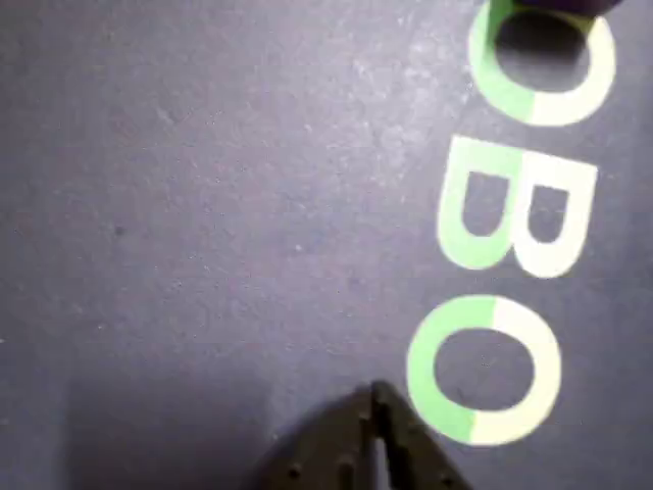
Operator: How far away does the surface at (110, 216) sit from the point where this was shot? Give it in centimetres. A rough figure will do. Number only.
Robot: 10
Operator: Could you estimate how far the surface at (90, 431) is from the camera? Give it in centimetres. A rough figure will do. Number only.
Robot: 10
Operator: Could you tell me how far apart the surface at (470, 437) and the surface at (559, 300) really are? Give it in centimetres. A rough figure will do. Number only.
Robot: 5
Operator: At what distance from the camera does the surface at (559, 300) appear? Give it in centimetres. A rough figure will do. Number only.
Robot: 11
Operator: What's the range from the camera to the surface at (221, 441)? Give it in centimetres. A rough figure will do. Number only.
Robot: 10
